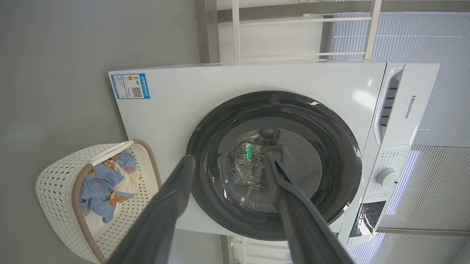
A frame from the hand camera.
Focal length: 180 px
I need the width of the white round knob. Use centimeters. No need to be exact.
5
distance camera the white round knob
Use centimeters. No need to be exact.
45
